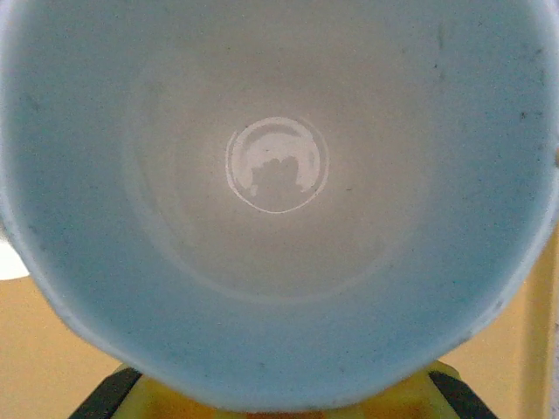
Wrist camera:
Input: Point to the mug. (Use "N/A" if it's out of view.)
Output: [279, 166]
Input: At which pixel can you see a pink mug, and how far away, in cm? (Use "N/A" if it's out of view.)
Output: N/A
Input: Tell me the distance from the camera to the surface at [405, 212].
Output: Approx. 7.8 cm
